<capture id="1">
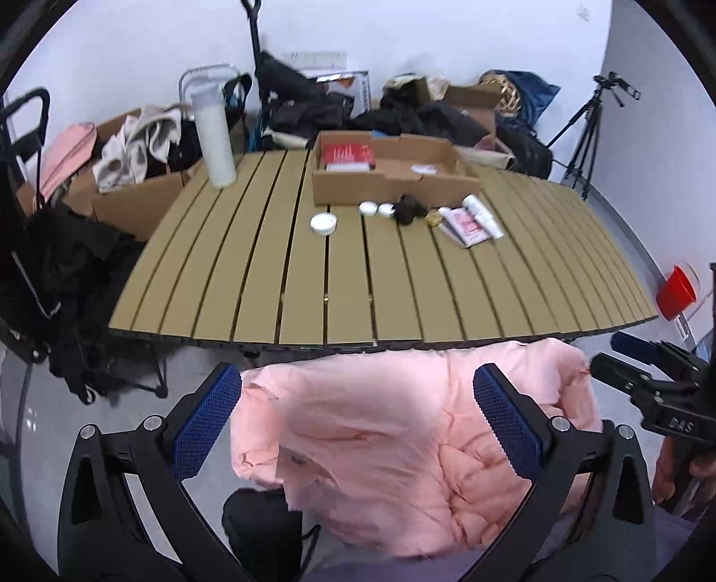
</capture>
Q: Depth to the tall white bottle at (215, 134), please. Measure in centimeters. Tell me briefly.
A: 42.4 cm from the camera.
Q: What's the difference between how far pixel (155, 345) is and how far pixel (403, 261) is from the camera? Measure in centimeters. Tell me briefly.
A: About 34.7 cm further away.
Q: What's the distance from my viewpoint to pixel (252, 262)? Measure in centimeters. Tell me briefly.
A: Looks like 38.8 cm.
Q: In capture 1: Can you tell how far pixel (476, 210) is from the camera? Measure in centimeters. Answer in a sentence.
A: That's 44.2 cm.
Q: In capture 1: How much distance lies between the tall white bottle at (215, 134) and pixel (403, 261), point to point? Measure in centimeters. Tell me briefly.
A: ~42.8 cm
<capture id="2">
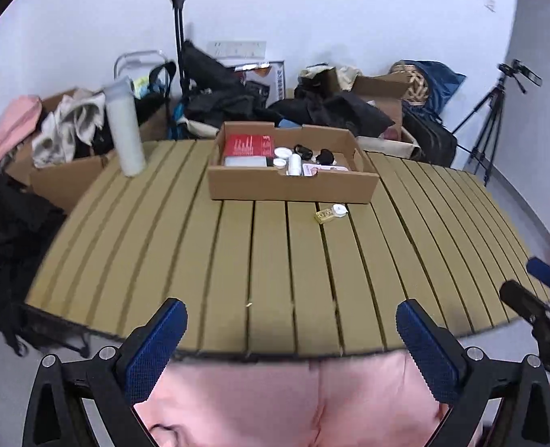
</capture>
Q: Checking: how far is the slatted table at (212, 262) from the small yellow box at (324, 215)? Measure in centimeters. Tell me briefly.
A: Roughly 20.4 cm in a straight line.
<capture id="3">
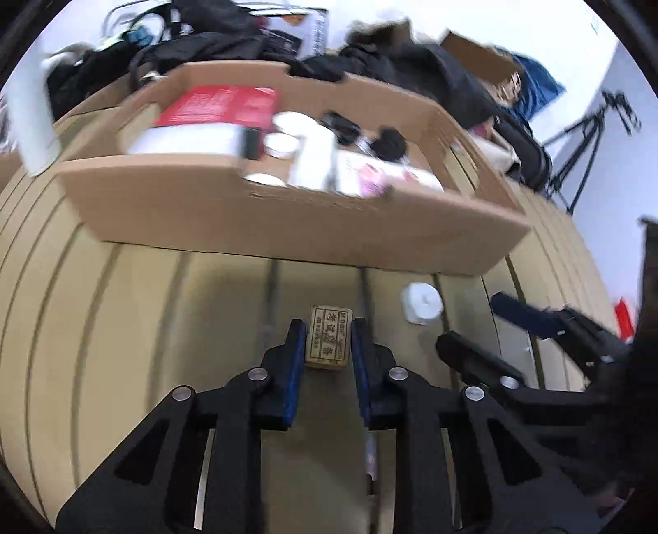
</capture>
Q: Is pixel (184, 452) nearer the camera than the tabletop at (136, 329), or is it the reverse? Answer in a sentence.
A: Pixel (184, 452) is the nearer one.
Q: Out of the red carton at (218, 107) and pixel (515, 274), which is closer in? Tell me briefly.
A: The red carton at (218, 107), it seems.
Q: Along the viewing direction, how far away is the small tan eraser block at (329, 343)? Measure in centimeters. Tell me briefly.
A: Maybe 11.6 cm.
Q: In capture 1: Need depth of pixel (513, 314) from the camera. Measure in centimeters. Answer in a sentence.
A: It's 35.4 cm away.
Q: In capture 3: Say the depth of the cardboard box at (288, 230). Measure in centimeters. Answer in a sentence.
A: The cardboard box at (288, 230) sits about 13.3 cm away.
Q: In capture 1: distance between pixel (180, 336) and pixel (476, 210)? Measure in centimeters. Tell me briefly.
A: Looks like 50.4 cm.
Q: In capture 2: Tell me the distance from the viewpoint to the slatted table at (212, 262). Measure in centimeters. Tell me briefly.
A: Depth: 35.4 cm.
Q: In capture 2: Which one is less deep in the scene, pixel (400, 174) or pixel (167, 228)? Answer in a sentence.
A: It's pixel (167, 228).
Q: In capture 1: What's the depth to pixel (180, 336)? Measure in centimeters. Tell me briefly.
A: 30.3 cm.
